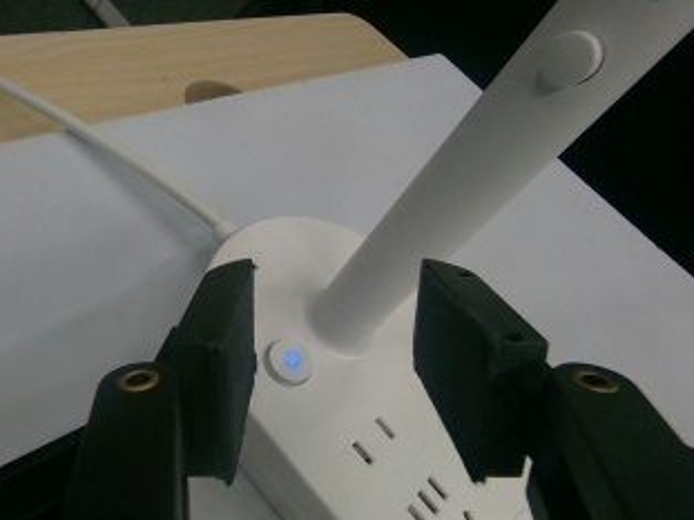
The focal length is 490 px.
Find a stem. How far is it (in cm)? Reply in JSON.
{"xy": [400, 257], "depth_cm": 13.5}
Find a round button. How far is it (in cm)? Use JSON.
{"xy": [291, 360], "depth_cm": 15.5}
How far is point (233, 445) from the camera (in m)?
0.078
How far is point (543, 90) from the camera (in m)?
0.095
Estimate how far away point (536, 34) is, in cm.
9.5
